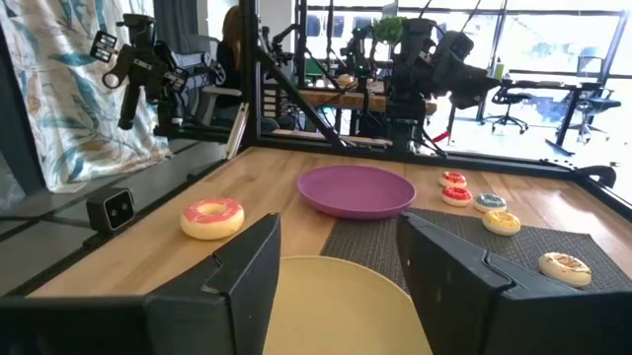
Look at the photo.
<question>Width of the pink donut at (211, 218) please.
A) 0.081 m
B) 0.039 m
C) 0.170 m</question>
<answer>A)</answer>
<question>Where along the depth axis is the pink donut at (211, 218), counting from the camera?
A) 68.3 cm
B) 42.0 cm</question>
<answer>B)</answer>
